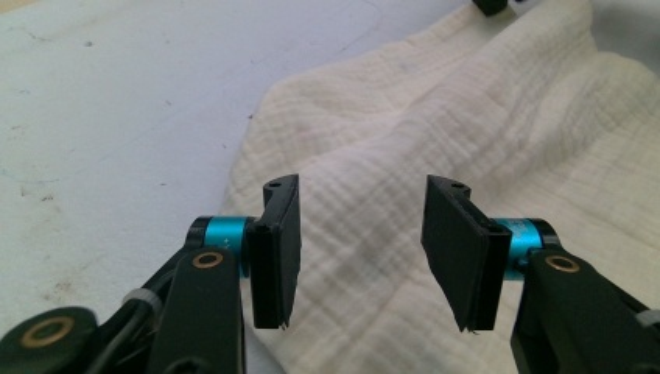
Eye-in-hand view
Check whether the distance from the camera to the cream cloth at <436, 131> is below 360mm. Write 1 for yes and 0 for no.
1

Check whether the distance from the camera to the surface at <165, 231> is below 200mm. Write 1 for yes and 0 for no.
1

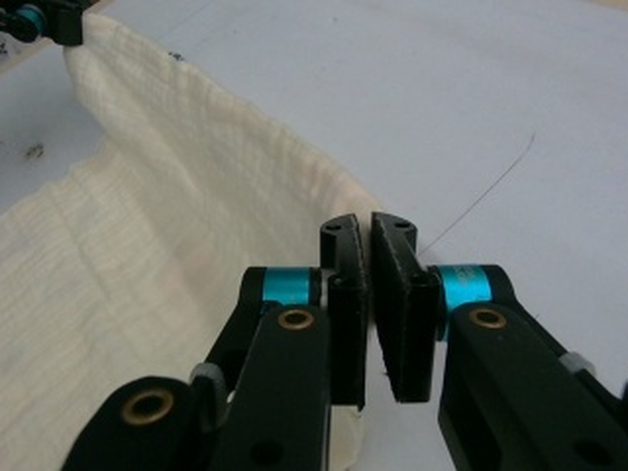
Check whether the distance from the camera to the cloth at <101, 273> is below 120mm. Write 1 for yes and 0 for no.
0

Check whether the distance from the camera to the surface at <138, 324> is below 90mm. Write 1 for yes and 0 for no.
0

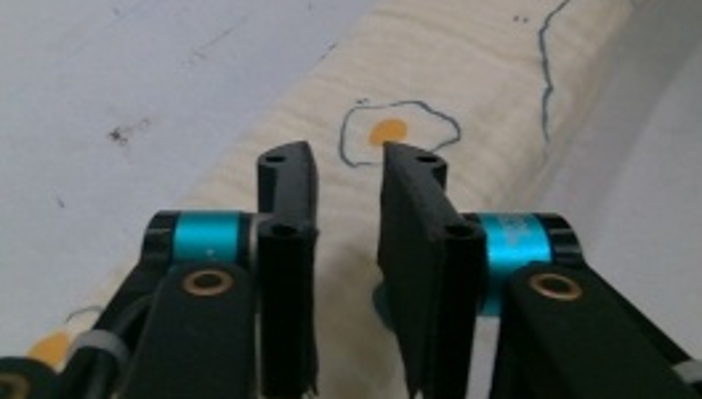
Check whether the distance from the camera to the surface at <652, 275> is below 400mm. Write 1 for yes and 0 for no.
1

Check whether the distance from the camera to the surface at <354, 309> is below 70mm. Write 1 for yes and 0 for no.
0

